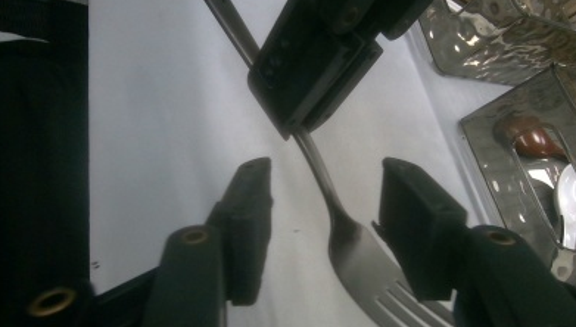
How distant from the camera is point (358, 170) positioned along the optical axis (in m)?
0.205

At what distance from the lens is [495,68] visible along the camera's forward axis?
0.929 ft

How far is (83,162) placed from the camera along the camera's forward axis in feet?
0.489

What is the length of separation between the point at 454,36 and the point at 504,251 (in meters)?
0.256

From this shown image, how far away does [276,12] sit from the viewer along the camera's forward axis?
226 mm

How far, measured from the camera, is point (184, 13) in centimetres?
19.4

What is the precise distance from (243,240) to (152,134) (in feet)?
0.367

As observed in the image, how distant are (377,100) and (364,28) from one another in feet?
0.487

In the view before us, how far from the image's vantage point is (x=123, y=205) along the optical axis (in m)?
0.144

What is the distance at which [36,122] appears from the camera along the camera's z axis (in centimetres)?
17.2

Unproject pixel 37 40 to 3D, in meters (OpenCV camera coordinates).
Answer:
(-0.200, -0.098, 0.259)

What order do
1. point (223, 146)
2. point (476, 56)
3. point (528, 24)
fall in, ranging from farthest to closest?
1. point (476, 56)
2. point (528, 24)
3. point (223, 146)

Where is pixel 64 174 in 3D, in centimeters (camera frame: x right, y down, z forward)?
(-10.4, 0.5, 15.0)

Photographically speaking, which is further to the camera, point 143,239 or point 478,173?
point 478,173

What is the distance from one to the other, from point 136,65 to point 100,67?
0.054 ft

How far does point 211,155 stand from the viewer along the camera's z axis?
16.9 cm

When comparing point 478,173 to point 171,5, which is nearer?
point 171,5

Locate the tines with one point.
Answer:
(388,299)
